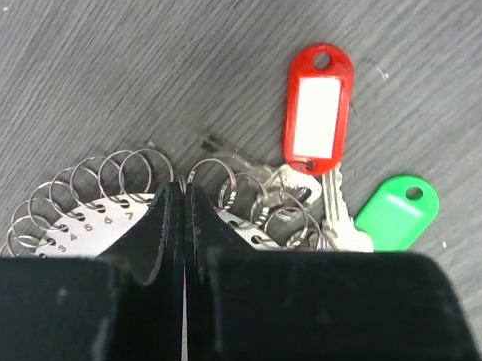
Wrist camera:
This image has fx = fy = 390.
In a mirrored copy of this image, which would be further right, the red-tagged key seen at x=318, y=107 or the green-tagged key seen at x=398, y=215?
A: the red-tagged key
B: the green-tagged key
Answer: A
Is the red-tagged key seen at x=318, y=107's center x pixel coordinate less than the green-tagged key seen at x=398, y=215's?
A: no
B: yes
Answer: B
